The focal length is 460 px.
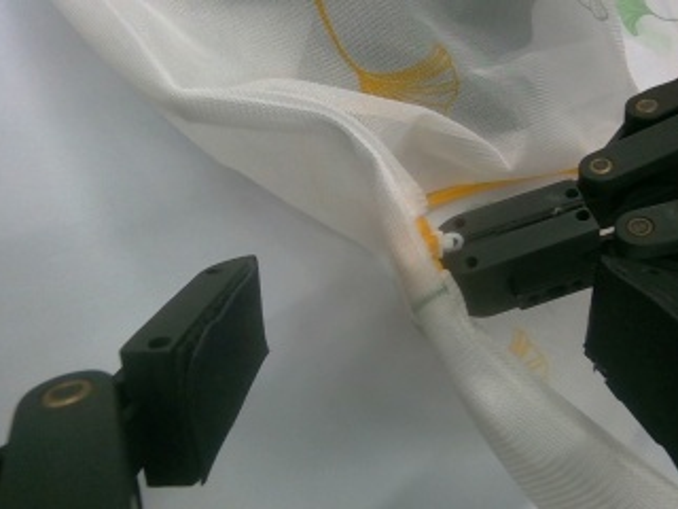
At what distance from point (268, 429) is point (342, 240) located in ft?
0.227

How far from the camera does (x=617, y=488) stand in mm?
79

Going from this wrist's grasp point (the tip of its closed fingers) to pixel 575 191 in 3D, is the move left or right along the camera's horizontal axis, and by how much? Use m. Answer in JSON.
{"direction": "right", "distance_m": 0.033}

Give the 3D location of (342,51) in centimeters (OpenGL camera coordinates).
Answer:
(0.2, 8.2, -18.6)

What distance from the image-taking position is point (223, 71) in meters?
0.168

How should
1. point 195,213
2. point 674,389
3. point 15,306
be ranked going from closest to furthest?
point 674,389 < point 15,306 < point 195,213

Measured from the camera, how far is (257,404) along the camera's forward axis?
147mm

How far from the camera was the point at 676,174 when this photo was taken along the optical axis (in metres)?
0.094

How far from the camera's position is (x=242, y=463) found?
14.2cm

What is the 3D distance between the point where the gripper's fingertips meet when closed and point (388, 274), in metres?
0.063

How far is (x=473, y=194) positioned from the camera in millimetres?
177

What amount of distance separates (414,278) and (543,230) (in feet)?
0.096

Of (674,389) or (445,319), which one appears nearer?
(674,389)

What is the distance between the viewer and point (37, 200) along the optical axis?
0.141m

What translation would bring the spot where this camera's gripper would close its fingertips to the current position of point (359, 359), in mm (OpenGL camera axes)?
(-12, -29, -50)

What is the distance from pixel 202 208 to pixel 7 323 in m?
0.061

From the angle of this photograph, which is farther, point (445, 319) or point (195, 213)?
point (195, 213)

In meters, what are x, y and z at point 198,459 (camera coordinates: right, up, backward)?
(-0.021, -0.032, -0.073)

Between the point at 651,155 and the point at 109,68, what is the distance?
16.1 cm

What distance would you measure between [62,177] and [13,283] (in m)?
0.033

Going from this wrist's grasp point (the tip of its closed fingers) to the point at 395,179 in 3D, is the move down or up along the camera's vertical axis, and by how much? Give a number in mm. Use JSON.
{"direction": "up", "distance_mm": 23}

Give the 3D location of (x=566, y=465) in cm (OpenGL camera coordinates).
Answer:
(4.3, -4.0, -8.3)

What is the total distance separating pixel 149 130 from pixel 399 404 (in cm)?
12.6

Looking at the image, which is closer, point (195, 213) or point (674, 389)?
point (674, 389)

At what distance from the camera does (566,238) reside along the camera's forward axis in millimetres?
90

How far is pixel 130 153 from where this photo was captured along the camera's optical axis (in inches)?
6.01

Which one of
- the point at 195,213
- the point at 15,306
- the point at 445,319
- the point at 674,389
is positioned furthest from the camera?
the point at 195,213
